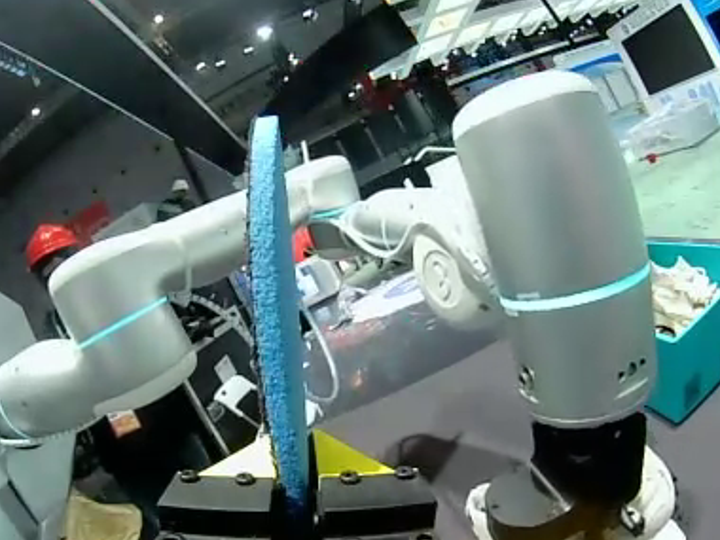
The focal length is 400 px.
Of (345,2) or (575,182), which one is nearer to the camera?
(575,182)

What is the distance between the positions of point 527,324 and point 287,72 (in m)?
8.234

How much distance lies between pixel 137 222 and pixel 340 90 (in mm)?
4431

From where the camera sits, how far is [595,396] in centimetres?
18.0

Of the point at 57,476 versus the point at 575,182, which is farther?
the point at 57,476

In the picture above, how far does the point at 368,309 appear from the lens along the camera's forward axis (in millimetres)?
5714

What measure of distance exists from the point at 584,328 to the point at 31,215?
834.7 cm

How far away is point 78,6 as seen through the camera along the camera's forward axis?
3643 millimetres

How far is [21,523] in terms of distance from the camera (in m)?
0.276

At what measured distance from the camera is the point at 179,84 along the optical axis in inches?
235.45

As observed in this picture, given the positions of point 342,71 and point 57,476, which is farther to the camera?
point 342,71

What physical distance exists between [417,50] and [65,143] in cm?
743.6

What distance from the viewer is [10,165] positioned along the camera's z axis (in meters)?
5.203

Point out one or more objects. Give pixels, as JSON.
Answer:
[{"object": "insole", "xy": [271, 309]}]

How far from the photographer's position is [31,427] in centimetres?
34.8

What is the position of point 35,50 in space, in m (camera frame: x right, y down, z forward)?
(-4.468, -3.323, 3.700)

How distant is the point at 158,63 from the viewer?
17.687 ft

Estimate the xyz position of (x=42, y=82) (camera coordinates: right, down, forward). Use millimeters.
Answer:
(-4874, -3143, 4392)
